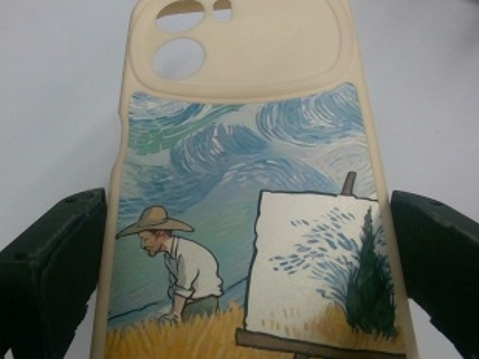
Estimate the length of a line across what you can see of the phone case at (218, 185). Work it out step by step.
True span ≈ 7.1 cm
Opposite edges: (110, 185), (383, 185)
Apparent span = 383 - 110 = 273 px
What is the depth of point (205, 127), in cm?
9.4
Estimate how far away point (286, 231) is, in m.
0.082
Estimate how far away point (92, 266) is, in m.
0.080
